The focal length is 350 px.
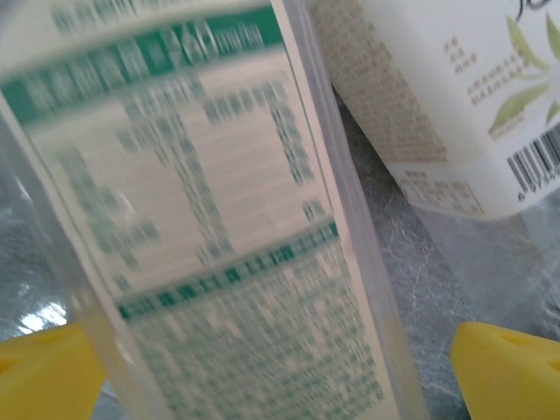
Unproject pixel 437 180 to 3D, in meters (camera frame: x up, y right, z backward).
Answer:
(0.008, 0.044, -0.093)

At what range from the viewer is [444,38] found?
0.073m

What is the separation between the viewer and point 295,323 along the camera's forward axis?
0.193 ft

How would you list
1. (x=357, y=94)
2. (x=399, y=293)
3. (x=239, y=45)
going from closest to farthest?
(x=239, y=45), (x=357, y=94), (x=399, y=293)

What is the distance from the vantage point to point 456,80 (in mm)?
75

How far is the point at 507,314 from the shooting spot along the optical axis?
0.492 feet

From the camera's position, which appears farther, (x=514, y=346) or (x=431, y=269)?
(x=431, y=269)

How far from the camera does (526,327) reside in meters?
0.154

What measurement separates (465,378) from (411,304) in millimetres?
51

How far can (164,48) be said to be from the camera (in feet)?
0.162

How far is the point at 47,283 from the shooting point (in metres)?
0.107

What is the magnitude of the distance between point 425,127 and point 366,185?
0.045 metres

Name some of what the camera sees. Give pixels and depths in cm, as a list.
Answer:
- green-printed bottle (201, 245): 5.5 cm
- white-labelled bottle (455, 114): 7.7 cm

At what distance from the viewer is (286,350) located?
60mm

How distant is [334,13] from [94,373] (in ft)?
0.369

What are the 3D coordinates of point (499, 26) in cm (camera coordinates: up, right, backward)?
(4.0, 4.8, -7.3)

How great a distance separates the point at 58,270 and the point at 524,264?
18.0 cm

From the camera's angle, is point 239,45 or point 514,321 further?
point 514,321
